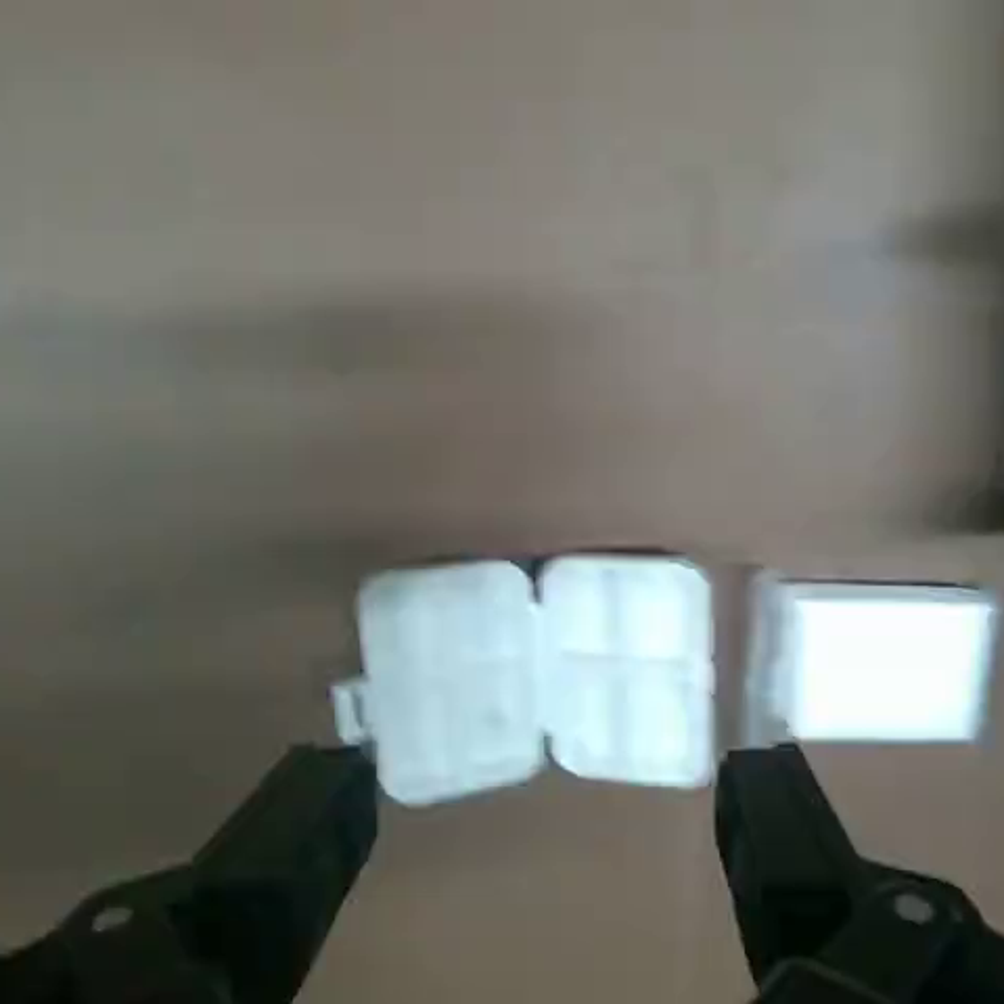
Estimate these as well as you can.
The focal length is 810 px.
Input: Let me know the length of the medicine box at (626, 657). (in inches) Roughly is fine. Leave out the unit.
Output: 7
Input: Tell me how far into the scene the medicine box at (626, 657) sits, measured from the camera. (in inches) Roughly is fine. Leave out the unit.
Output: 15
